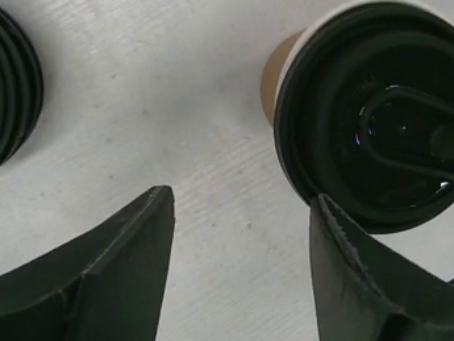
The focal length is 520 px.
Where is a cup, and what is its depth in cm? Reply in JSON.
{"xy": [378, 98], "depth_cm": 18.3}
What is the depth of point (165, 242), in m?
0.138
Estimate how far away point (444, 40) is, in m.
0.190
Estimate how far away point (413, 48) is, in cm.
18.4
